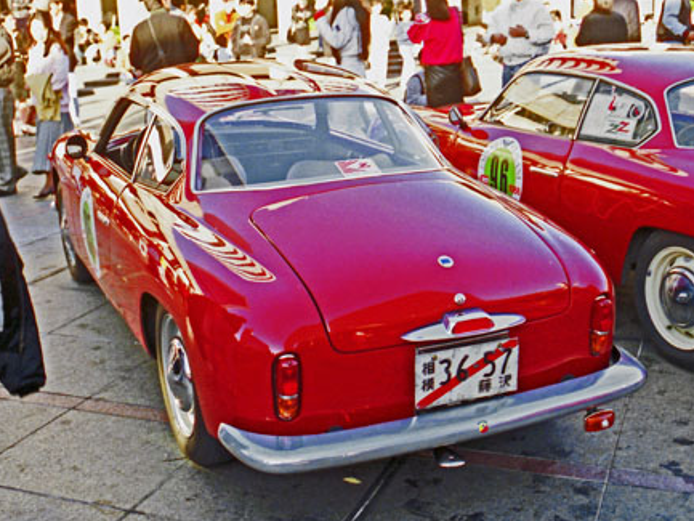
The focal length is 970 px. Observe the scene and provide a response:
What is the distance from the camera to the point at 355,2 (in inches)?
449

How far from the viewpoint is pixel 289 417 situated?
3.33 metres

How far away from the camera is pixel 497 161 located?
20.1 ft

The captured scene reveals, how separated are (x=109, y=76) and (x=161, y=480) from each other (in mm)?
19590

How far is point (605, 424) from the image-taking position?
3733 millimetres

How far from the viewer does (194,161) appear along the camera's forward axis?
432 centimetres

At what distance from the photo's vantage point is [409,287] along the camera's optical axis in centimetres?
349

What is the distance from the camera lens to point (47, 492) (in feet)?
12.7

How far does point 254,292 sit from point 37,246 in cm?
486

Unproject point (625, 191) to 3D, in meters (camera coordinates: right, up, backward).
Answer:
(1.47, 0.36, -5.13)

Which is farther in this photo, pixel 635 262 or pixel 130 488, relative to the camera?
pixel 635 262

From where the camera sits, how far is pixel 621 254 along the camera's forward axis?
521cm

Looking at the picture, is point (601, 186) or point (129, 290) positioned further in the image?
point (601, 186)

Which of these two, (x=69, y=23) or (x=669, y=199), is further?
(x=69, y=23)

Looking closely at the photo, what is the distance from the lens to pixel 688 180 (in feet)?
15.8

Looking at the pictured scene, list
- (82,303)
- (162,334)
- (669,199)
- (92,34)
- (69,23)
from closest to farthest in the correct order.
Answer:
(162,334) → (669,199) → (82,303) → (69,23) → (92,34)

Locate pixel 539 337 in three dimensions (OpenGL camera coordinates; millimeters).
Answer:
(714, -286, -3601)

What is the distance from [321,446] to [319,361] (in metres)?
0.29

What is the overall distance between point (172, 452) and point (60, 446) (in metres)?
0.52

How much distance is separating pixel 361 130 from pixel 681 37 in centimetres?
842

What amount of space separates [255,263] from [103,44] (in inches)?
1011

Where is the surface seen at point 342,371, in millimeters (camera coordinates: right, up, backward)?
(-17, -383, -3350)

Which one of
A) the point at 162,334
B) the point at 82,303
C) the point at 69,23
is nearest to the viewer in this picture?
the point at 162,334
